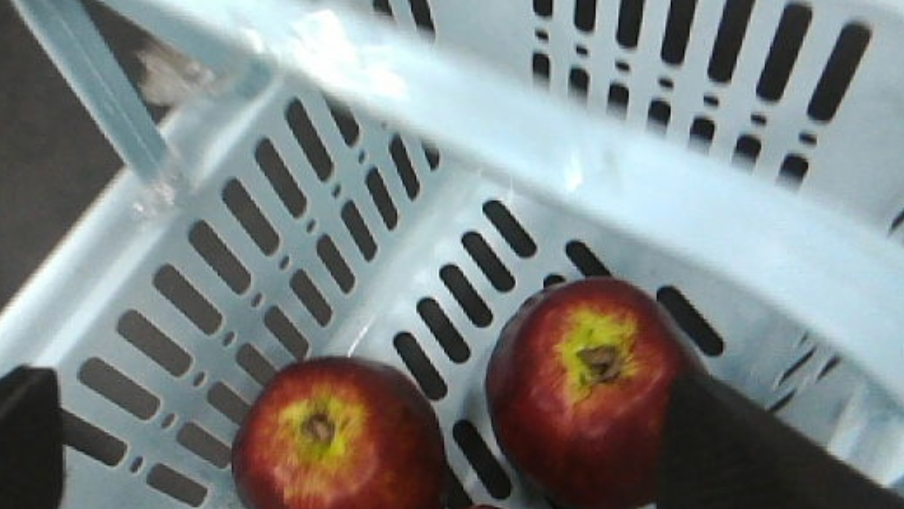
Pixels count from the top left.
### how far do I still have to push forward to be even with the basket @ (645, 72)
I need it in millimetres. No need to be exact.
200 mm

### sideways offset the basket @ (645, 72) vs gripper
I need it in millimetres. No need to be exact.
Right by 98 mm

